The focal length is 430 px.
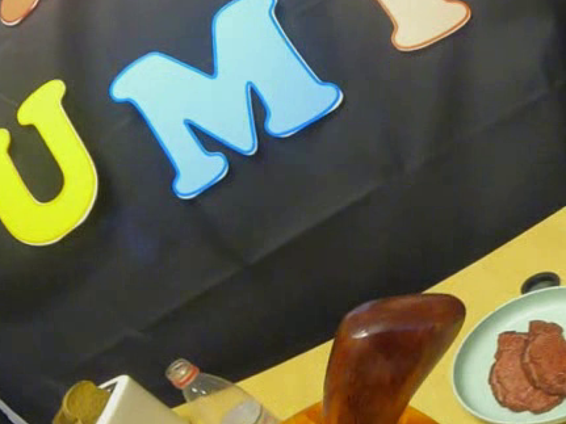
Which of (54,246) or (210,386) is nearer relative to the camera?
(210,386)

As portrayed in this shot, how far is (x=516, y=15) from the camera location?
0.610m

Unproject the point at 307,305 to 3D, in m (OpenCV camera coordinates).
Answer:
(0.046, 0.209, 0.809)

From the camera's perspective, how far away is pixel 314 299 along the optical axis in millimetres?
805

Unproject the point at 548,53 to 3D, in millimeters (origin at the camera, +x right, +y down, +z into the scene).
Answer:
(484, -351, 620)

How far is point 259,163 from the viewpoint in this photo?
753mm

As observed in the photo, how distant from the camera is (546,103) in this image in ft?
2.113

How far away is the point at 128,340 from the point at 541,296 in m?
0.834

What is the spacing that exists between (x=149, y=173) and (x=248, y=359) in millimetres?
483

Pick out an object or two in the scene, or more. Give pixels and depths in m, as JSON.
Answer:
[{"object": "wooden spoon", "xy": [381, 374], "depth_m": 0.081}]

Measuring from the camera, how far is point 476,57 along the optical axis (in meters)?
0.648

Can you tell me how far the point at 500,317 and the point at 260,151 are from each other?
0.505 metres

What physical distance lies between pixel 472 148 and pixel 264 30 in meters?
0.449

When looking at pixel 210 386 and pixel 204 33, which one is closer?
pixel 210 386

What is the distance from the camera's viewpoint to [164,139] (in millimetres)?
762

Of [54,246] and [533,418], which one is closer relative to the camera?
[533,418]

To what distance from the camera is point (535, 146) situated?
668mm

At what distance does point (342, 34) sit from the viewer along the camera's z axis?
0.681 meters
